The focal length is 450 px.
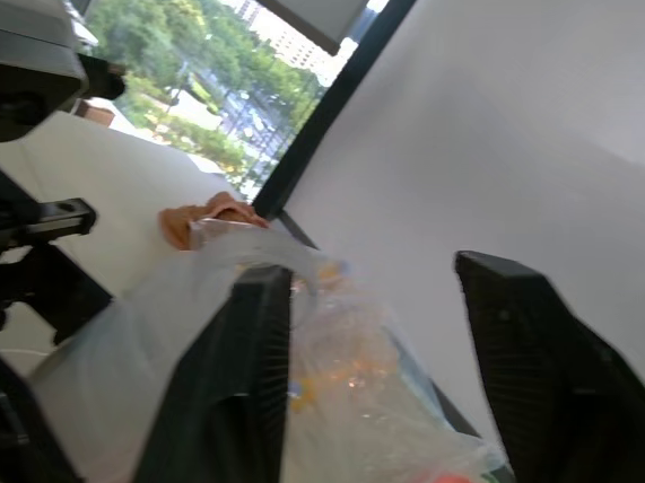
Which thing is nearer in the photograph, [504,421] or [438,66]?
[504,421]

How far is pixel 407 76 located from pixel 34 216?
78.6cm

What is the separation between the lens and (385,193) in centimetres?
82.2

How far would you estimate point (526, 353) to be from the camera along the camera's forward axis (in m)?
0.070

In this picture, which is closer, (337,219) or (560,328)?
(560,328)

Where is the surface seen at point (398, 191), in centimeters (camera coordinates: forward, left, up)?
(80.8, -13.5, 9.0)

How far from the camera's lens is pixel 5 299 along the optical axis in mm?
169

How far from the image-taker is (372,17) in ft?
2.983

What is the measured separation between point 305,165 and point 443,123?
0.293 m

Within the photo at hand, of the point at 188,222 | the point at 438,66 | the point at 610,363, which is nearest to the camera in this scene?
the point at 610,363

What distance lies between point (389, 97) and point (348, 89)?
9.8 centimetres

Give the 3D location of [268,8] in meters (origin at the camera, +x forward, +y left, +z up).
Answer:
(0.966, 0.117, 0.503)

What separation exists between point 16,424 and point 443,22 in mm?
890

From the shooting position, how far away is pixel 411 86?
83.3 centimetres

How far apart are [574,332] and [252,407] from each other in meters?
0.050

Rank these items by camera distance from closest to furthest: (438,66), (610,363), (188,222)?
1. (610,363)
2. (188,222)
3. (438,66)

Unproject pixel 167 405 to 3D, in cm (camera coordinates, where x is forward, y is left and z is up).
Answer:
(6.1, 2.2, -2.3)

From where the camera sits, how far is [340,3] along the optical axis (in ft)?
3.100

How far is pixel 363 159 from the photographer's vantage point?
86.1 centimetres

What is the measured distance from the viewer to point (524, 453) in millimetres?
72

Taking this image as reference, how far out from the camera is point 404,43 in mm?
854

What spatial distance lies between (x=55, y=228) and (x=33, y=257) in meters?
0.021
